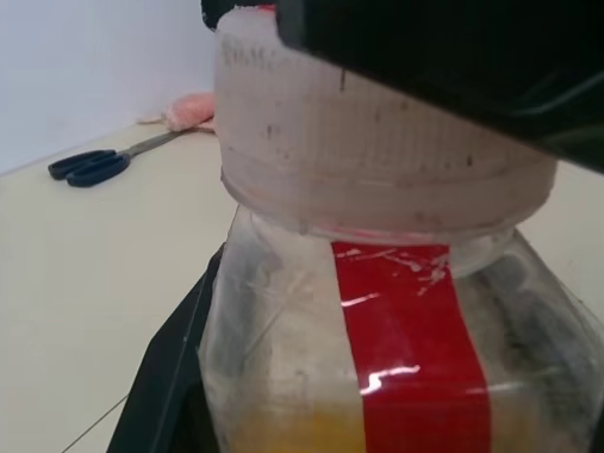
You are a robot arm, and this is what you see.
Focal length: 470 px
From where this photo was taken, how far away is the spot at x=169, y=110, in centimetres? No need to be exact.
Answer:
Depth: 60 centimetres.
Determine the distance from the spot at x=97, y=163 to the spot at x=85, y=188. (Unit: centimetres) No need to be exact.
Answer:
Straight line: 4 centimetres.
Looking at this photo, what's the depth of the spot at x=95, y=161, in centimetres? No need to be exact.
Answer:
Roughly 52 centimetres.
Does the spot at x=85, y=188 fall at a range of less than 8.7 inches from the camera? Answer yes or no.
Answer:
no
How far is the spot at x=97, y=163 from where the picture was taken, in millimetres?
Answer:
I'd estimate 511 millimetres.
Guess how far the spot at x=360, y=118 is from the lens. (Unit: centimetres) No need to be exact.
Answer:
It's about 7 centimetres away.
